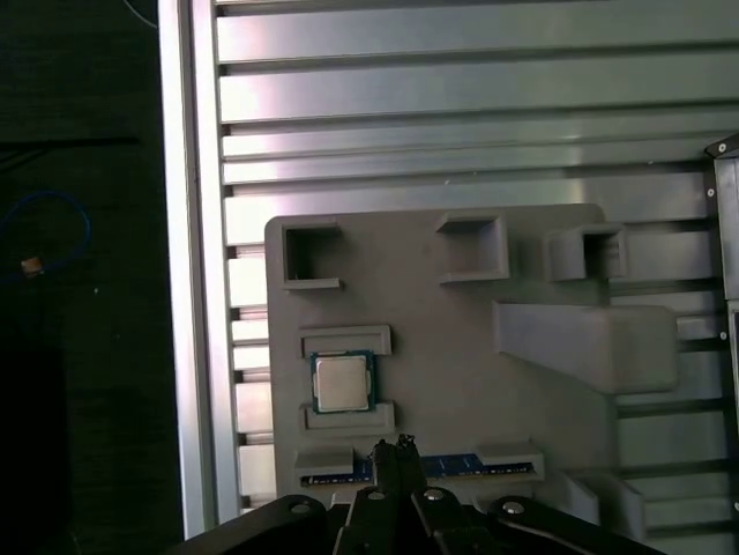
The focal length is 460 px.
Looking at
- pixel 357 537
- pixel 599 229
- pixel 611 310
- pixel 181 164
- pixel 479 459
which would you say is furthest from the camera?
pixel 181 164

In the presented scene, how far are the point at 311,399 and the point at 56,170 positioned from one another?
3.999 feet

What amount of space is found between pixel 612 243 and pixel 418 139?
0.442 ft

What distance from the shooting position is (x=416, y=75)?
30.0cm

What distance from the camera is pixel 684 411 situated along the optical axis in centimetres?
29.8

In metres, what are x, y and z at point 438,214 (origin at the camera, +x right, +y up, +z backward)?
(0.043, 0.044, -0.290)

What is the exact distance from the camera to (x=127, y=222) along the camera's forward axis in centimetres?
115.5

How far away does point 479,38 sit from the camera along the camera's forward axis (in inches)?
11.87

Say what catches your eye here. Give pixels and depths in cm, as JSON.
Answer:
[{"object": "grey holder", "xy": [440, 337], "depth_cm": 28.8}, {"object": "cpu", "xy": [344, 383], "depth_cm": 27.2}, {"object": "striped metal counter", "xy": [462, 93], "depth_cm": 30.0}]

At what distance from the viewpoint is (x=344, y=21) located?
0.300 meters

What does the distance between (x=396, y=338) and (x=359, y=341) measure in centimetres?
2.5

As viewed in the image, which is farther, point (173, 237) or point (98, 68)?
point (98, 68)

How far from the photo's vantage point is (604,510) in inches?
10.88

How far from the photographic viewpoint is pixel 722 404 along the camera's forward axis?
29.9cm

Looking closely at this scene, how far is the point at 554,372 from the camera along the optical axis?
29.0 centimetres

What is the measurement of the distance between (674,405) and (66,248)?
1.308 meters

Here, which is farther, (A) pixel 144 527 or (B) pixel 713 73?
(A) pixel 144 527

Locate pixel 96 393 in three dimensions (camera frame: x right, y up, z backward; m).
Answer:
(-0.687, -0.277, -1.136)
